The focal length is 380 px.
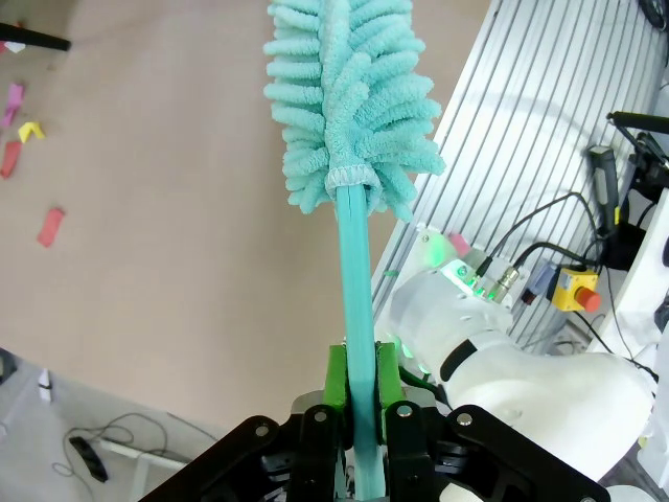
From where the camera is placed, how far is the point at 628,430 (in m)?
0.227

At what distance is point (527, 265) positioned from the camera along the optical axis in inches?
23.38

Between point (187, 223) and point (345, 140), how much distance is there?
0.296 m

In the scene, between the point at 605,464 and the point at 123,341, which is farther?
the point at 123,341

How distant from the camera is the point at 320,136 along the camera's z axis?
0.389 feet

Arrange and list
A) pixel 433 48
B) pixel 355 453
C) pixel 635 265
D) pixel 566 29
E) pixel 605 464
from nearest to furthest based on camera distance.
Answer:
pixel 355 453, pixel 605 464, pixel 433 48, pixel 566 29, pixel 635 265

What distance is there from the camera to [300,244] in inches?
15.47

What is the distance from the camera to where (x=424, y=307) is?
0.530 m

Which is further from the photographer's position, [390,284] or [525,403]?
[390,284]

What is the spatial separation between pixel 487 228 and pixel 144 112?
1.639 feet

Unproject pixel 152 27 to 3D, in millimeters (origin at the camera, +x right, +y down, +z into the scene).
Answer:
(-178, -221, 287)

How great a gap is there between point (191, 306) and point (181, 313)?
1.5cm

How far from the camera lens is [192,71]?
1.023 feet

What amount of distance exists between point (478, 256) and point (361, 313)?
49.1 centimetres

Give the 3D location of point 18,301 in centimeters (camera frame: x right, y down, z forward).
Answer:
(-40.2, 5.5, 35.4)

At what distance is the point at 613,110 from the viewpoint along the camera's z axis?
1.720ft

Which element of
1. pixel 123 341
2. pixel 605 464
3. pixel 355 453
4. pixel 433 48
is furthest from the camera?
pixel 123 341

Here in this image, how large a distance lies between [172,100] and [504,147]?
0.462 metres

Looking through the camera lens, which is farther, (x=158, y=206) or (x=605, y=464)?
(x=158, y=206)

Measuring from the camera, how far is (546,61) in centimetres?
48.6

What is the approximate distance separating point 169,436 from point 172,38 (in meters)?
1.754

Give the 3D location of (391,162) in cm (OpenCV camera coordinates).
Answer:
(1.8, -3.1, 12.2)

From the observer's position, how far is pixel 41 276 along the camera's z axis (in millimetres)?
350
